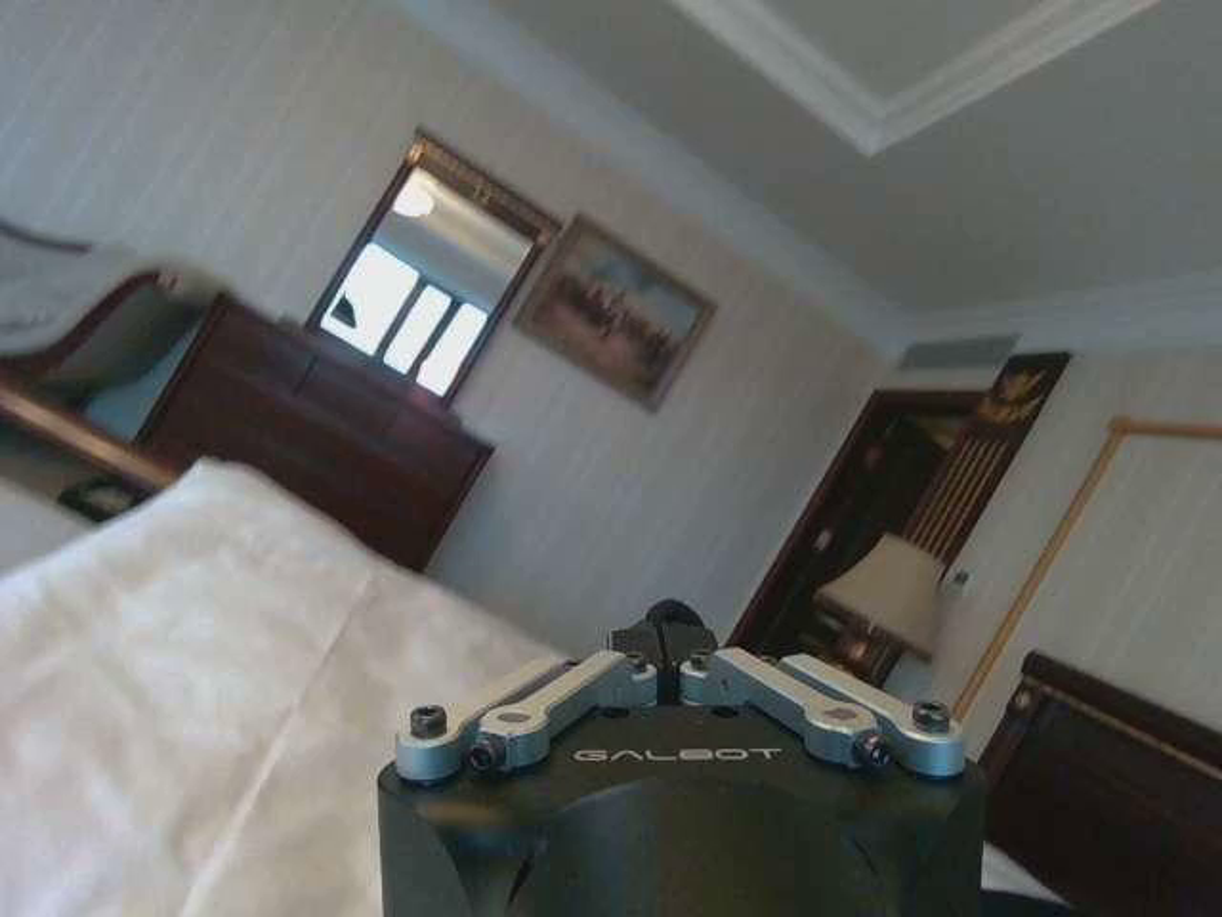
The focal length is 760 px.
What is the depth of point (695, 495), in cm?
369.7
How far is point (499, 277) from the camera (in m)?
3.347
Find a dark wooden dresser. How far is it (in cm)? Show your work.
Pixel: (260, 392)
Edges: (176, 371), (465, 496)
Span in pixels = sqrt((465 - 176)**2 + (496 - 371)**2) = 315 px
Physical span ~ 113.3 cm
Distance = focal length * physical span / span in pixels = 760 * 113.3 / 315 = 273.4 cm
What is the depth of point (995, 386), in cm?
296.3
